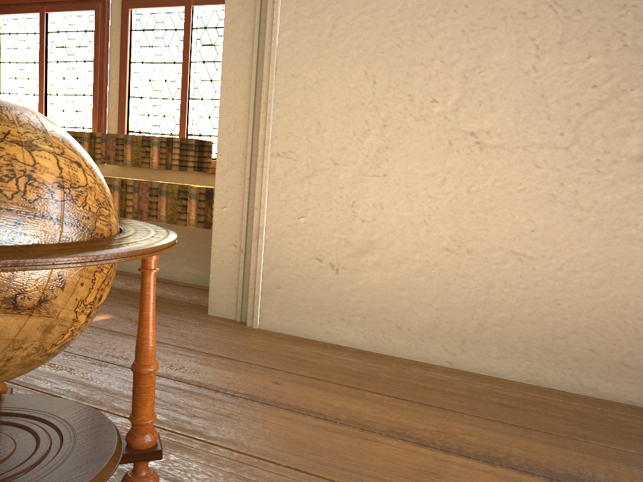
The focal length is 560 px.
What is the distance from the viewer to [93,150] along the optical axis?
207 inches

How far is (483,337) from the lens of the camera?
3.67m

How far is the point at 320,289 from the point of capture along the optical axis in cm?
409

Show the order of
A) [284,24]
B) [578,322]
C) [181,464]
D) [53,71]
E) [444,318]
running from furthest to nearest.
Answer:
[53,71] > [284,24] > [444,318] > [578,322] > [181,464]

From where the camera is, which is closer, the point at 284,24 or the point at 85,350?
the point at 85,350

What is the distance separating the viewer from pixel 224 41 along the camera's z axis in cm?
431

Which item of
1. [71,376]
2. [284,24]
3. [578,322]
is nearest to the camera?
[71,376]

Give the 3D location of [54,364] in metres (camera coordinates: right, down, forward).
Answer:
(-1.55, 0.65, 3.25)

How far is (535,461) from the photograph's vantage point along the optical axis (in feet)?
8.38

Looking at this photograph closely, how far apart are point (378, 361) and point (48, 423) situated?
2233 mm

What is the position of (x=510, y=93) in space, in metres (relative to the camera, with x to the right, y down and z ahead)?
(1.17, -0.98, 3.46)

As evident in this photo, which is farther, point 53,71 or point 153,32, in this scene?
point 53,71

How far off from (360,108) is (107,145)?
2.63 meters

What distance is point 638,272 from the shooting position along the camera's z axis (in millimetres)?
3281

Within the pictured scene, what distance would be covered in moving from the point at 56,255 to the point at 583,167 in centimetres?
304

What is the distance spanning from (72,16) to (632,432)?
635 centimetres

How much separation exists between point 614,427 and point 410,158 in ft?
6.56

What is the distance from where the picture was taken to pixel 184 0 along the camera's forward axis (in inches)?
211

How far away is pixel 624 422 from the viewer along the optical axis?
308 cm

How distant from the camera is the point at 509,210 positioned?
3.53 meters

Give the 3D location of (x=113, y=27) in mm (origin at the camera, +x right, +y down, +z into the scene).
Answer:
(-2170, -2346, 5822)

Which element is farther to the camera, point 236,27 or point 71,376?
point 236,27

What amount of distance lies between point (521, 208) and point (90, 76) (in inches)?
188
